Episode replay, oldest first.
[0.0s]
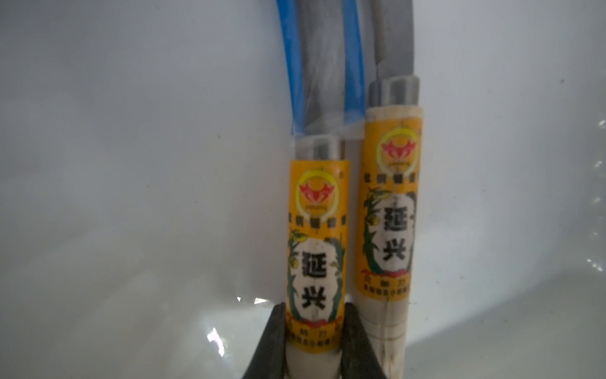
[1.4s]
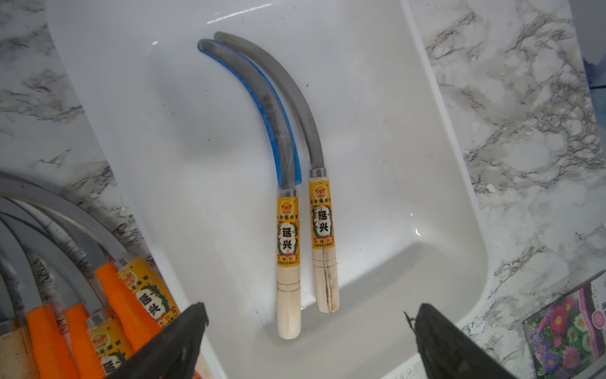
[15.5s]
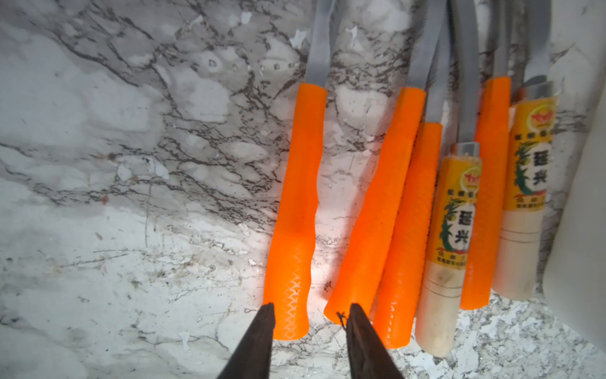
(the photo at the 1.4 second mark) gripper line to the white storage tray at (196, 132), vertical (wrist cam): 4.5 cm up
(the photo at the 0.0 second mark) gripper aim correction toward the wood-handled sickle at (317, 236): 0.3 cm to the right / 4.7 cm up
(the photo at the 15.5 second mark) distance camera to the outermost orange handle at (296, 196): 11.6 cm
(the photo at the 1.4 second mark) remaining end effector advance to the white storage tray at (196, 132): 14.6 cm
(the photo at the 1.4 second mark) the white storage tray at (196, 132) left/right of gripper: Left
